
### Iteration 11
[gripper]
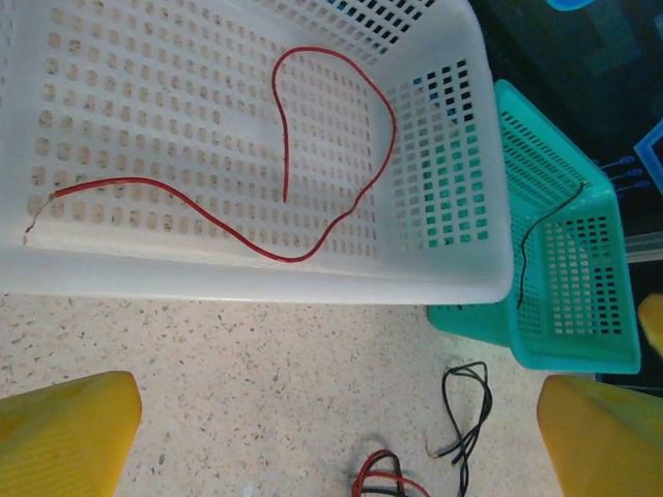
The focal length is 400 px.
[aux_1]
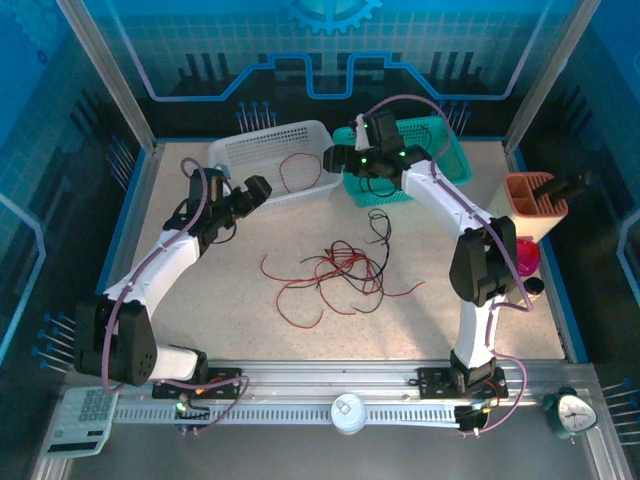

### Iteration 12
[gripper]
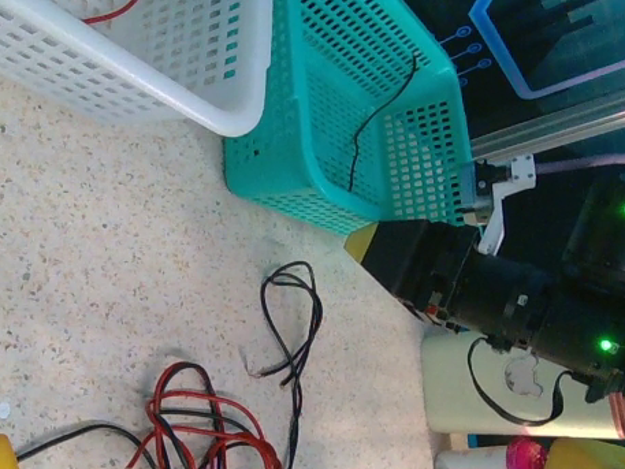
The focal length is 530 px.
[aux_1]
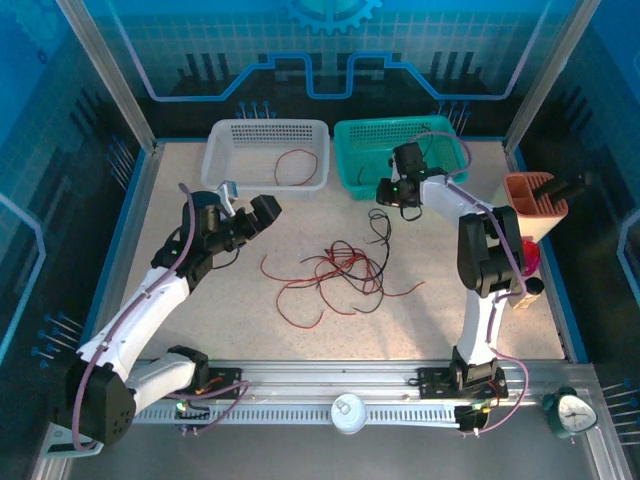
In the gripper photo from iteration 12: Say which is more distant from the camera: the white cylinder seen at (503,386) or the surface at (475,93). The surface at (475,93).
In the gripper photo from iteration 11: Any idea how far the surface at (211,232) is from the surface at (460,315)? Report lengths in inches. Approximately 9.1 inches.
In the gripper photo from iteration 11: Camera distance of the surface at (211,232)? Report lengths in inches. Approximately 10.6 inches.
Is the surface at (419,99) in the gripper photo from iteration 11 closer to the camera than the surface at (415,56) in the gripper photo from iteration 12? Yes.
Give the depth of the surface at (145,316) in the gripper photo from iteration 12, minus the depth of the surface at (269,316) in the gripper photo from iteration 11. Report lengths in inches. 1.9 inches.
